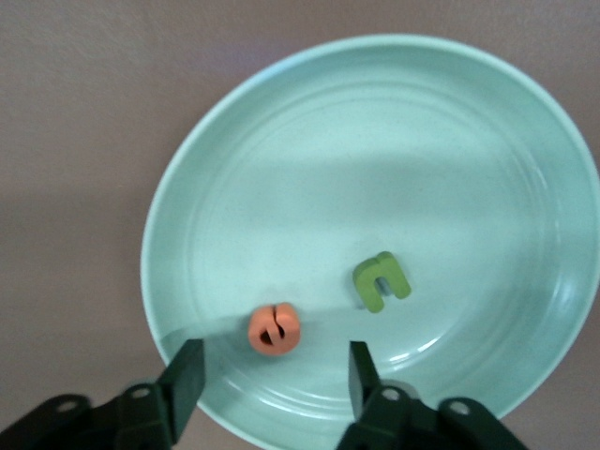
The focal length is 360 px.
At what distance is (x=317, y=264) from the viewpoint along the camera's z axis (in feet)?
0.569

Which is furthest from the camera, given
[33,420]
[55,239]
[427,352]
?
[427,352]

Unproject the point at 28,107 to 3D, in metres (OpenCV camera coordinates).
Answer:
(-0.113, -0.049, 0.148)

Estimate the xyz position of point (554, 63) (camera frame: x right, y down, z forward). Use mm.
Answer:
(110, -71, 157)

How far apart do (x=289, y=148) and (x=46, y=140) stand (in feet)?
0.338

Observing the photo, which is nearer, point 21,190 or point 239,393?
point 21,190

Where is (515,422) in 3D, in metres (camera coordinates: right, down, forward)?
(0.127, 0.117, 0.215)

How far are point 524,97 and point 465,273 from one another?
0.084 m

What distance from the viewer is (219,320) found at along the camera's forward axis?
0.576ft

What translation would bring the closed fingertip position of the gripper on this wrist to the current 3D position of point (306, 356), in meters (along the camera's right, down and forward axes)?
(0.013, 0.008, 0.024)

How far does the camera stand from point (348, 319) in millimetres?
183

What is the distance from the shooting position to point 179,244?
15.6cm

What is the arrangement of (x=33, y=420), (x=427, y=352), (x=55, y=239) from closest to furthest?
(x=33, y=420) → (x=55, y=239) → (x=427, y=352)

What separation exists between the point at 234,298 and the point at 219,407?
0.053 m

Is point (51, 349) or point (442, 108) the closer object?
point (442, 108)

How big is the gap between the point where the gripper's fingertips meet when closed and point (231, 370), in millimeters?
32

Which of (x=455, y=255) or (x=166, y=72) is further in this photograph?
(x=455, y=255)

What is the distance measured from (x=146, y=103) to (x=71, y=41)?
0.116 ft

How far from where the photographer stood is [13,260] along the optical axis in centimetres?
16.7

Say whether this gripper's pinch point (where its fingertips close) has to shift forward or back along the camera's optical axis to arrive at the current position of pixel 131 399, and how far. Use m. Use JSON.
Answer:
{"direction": "back", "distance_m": 0.054}

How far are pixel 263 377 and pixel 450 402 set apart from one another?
10.6cm

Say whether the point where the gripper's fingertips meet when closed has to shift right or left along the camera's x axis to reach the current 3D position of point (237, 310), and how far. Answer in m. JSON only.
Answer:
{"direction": "left", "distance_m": 0.021}

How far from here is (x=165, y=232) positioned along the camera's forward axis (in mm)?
147

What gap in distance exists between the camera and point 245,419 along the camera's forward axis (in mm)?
179

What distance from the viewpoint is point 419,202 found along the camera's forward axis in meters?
0.167

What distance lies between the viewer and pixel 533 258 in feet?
0.568
